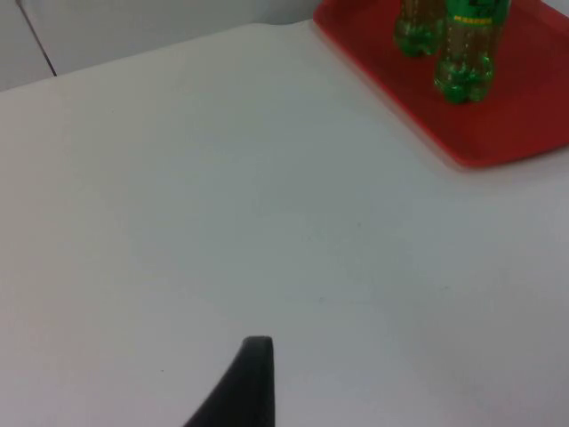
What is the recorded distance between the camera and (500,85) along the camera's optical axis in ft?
1.99

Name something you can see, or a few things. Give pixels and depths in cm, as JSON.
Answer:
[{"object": "tray", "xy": [498, 143], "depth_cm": 54.9}, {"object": "bottle", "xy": [462, 62], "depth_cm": 56.9}]

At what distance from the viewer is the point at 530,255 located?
18.22 inches

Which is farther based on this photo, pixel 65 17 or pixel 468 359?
pixel 65 17

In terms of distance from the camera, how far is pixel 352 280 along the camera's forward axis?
18.22 inches

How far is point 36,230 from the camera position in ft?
1.75

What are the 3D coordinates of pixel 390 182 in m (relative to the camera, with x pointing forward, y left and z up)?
(0.531, -0.100, 0.039)

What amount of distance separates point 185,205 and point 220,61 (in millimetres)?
244

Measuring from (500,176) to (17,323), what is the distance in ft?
1.49

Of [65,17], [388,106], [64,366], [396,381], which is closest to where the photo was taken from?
[396,381]

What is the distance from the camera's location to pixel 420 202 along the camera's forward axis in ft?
1.68

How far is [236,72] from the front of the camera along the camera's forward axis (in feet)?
2.21

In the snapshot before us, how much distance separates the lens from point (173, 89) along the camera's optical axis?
2.181 ft

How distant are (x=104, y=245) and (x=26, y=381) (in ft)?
0.44

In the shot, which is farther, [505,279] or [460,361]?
[505,279]

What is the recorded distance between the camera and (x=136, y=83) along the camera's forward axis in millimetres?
679

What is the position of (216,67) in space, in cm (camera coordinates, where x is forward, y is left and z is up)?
(68.6, 9.0, 19.5)

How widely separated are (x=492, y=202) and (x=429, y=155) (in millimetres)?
81
